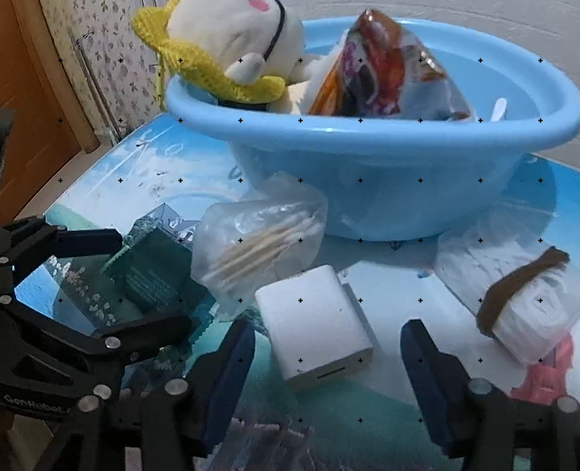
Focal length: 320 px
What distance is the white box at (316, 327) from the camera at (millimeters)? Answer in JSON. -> {"result_mm": 123}
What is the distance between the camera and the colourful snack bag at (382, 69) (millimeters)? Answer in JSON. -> {"result_mm": 92}
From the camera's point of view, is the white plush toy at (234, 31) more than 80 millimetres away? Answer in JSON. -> {"result": true}
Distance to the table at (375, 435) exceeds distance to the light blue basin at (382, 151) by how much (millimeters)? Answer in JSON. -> {"result_mm": 23}
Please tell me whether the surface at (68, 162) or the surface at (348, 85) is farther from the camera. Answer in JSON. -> {"result": "surface at (68, 162)"}
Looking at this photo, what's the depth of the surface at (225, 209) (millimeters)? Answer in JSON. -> {"result_mm": 145}
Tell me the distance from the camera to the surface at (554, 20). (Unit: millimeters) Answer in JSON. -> {"result_mm": 339}
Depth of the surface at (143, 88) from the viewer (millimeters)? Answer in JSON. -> {"result_mm": 1178}
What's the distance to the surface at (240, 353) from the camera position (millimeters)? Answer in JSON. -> {"result_mm": 101}
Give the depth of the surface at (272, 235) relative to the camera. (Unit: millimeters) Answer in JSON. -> {"result_mm": 140}
